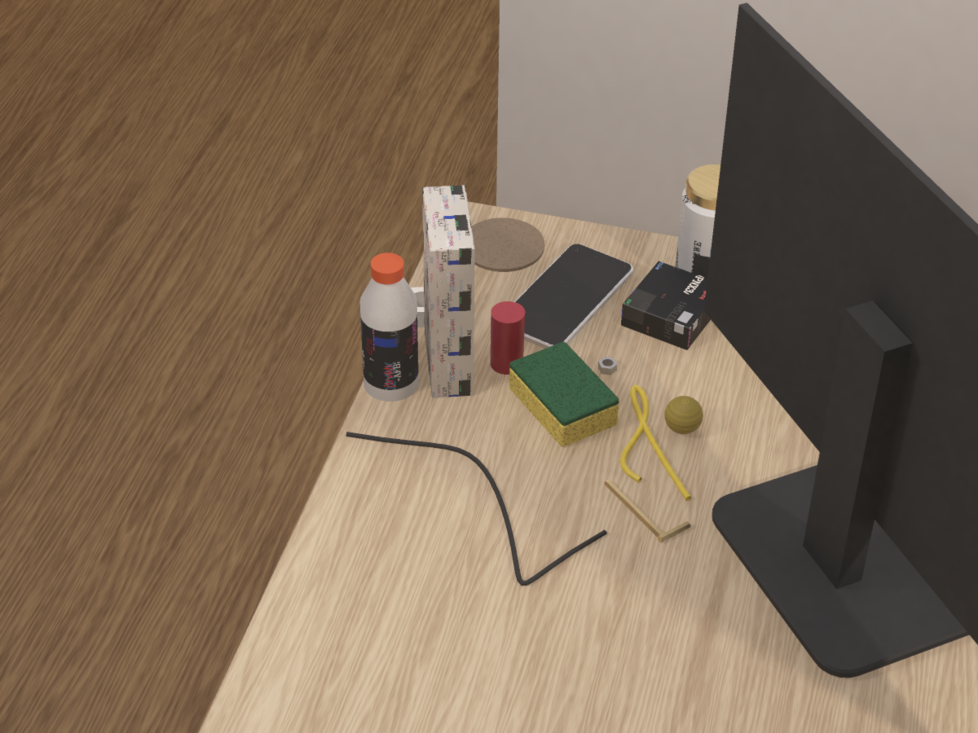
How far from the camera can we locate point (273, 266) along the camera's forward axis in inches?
133.39

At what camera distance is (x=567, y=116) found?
2.222 metres

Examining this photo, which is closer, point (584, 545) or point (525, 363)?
point (584, 545)

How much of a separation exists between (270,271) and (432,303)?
1709 mm

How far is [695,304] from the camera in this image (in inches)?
72.78

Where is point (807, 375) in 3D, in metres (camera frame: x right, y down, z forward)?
(0.272, 0.007, 1.600)

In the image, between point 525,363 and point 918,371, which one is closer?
point 918,371

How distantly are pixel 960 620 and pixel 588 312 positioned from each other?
0.543 metres

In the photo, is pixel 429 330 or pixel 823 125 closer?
pixel 823 125

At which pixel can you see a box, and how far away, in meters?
[667,305], 1.846 meters

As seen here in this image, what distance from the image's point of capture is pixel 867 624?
1569mm

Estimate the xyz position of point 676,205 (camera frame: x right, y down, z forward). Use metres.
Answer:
(0.226, -0.195, 2.266)

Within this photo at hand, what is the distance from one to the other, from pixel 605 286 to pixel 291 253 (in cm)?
159.4

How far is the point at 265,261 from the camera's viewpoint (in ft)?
11.150

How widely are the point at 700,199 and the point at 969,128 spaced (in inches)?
17.14

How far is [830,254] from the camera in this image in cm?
150.9

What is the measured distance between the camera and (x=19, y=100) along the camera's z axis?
3776 mm

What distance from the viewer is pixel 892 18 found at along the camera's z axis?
2.030m

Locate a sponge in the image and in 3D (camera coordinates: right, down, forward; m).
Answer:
(563, 393), at (0.069, 0.025, 1.742)
